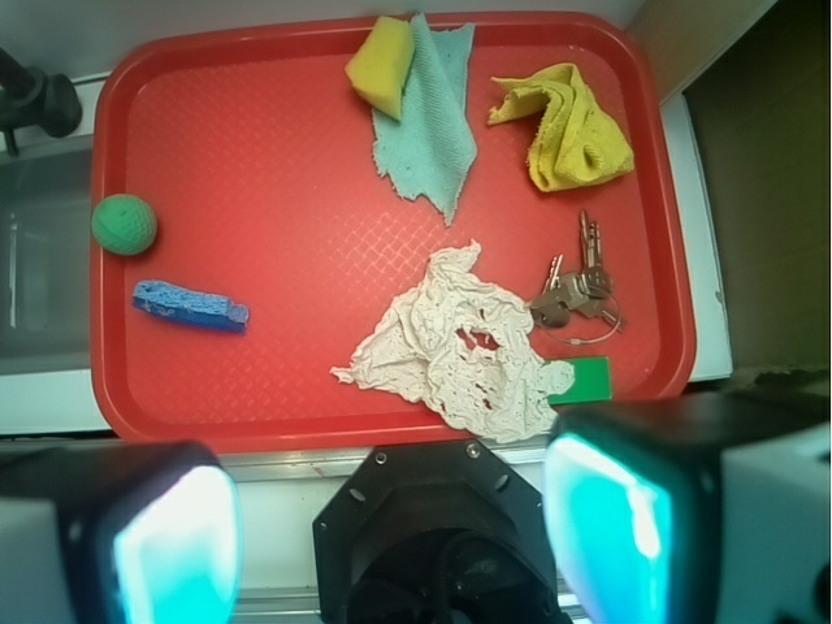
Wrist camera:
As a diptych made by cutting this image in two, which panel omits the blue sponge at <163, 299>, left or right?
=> right
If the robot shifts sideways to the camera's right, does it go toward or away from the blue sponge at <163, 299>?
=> away from
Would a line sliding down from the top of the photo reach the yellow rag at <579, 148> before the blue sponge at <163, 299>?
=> yes
